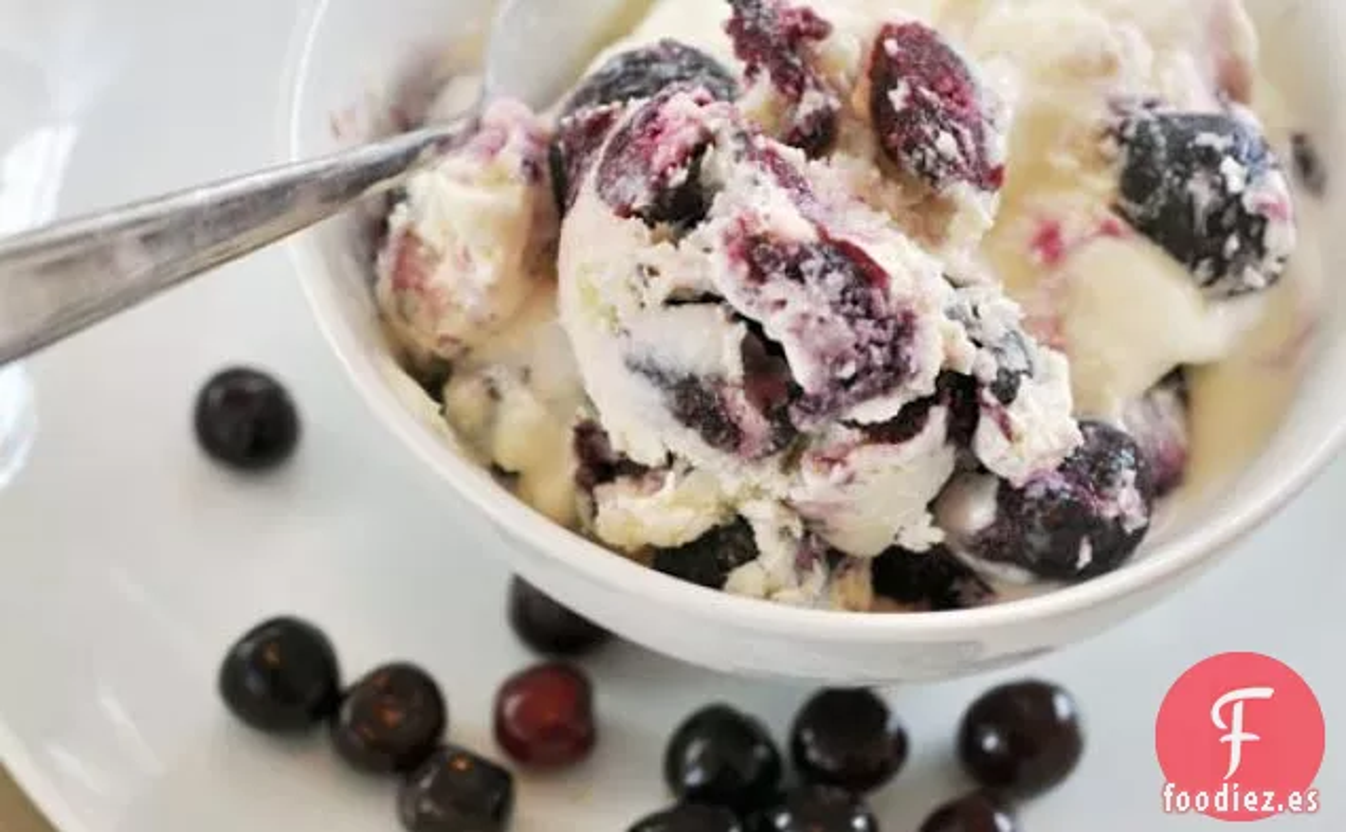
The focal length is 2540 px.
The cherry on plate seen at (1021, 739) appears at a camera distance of 34.5 cm.
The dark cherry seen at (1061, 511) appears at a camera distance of 31.3 cm.
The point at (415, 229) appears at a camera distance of 33.2 cm.
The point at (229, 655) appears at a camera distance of 35.3 cm.
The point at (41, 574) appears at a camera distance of 36.2 cm.
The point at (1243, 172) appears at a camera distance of 33.4 cm.
